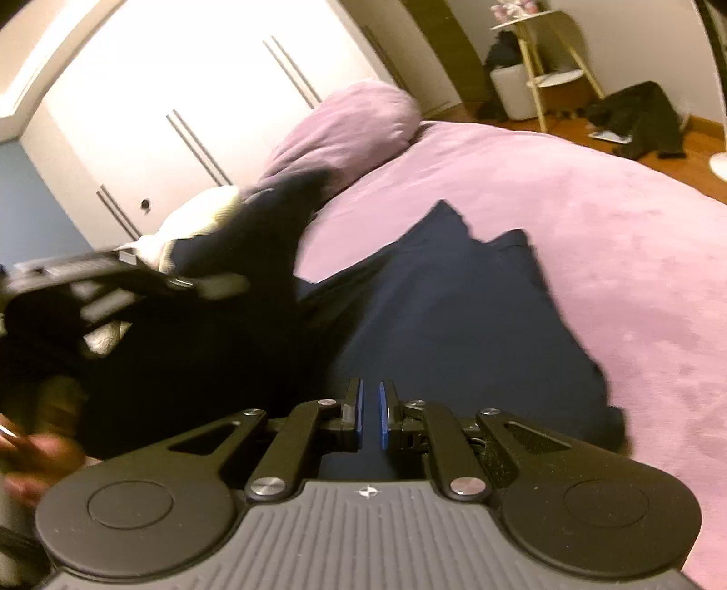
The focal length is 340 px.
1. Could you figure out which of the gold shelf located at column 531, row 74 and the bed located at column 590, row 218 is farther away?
gold shelf
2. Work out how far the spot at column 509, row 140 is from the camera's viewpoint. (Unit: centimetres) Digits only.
50.6
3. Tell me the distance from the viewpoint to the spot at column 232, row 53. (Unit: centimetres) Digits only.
156.9
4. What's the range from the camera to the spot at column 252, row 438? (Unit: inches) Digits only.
3.0
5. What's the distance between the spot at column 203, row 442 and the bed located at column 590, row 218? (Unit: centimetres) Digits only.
33.8
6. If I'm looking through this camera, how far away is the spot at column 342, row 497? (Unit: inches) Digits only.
2.1
